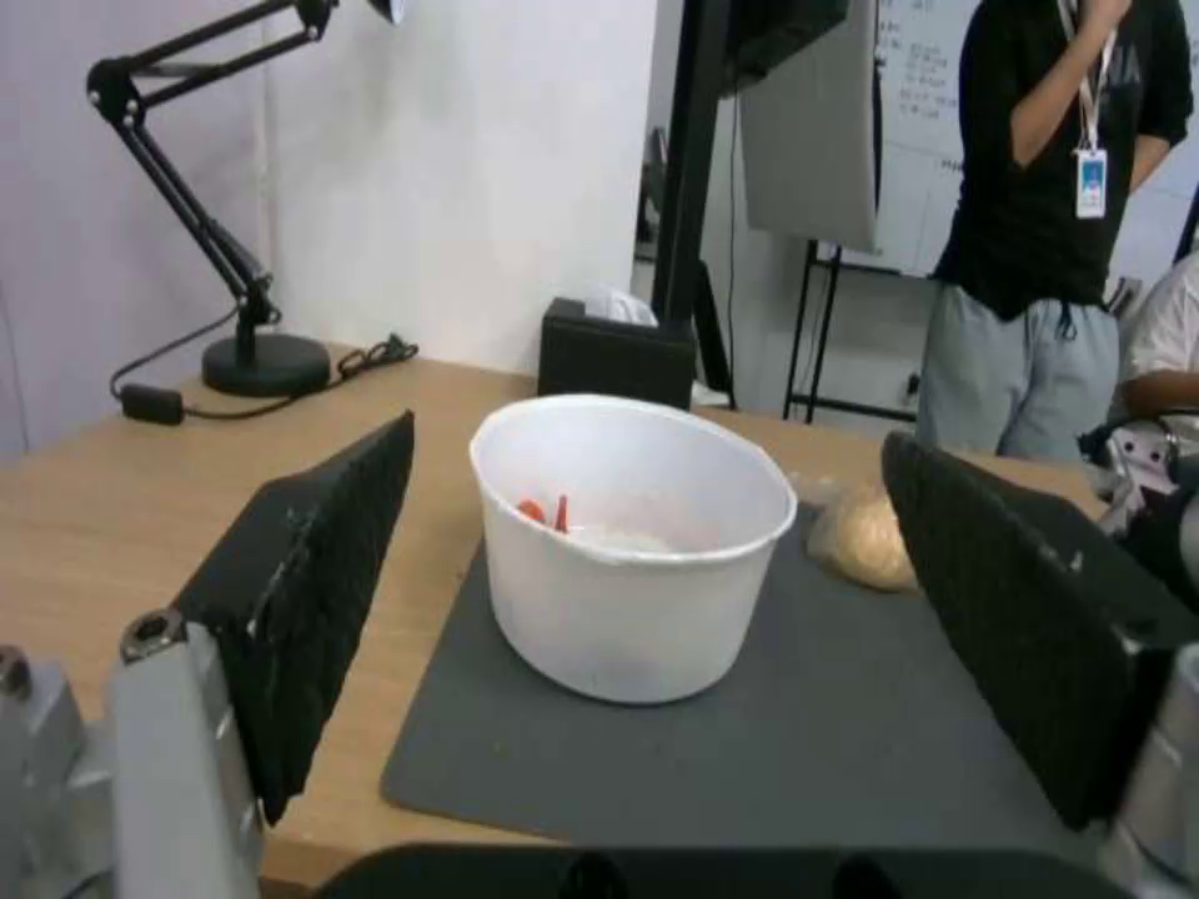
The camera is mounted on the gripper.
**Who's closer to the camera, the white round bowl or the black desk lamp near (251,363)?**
white round bowl

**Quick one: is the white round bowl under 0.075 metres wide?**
No

